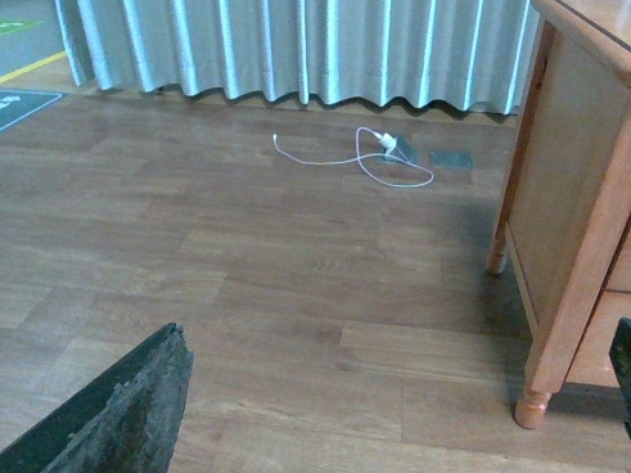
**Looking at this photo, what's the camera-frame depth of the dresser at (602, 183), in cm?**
48.0 cm

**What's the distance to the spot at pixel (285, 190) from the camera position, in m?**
1.333 m

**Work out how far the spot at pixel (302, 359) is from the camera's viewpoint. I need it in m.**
0.842 m

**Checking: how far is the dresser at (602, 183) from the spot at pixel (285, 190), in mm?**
925 mm

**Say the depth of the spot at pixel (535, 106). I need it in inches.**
31.2 in

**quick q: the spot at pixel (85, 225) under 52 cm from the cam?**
No

